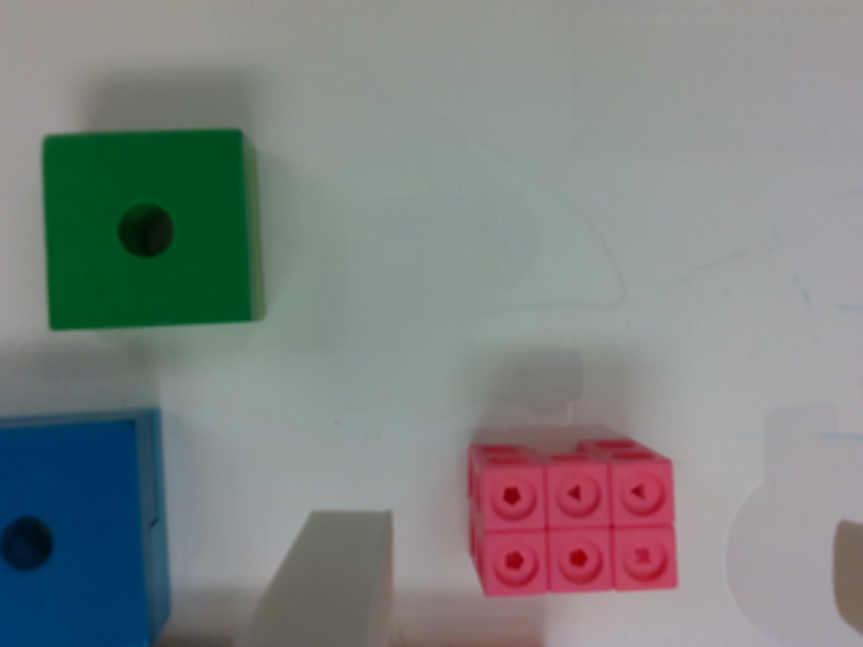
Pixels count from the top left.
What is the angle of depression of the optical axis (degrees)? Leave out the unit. 87
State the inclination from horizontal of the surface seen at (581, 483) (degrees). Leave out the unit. 9
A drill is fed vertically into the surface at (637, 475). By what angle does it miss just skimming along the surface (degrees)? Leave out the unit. 82
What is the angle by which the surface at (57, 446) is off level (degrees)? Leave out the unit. 2
